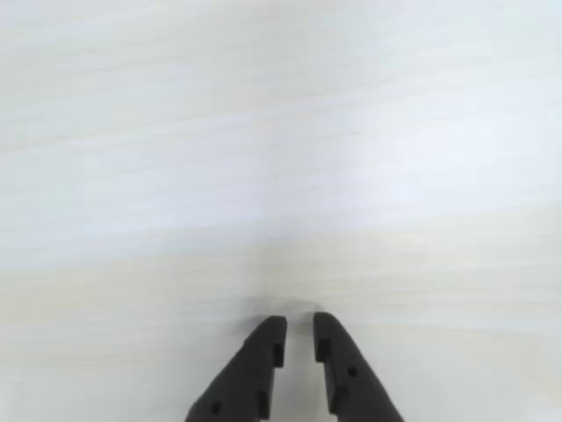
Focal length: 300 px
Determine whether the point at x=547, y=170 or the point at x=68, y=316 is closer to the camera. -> the point at x=547, y=170
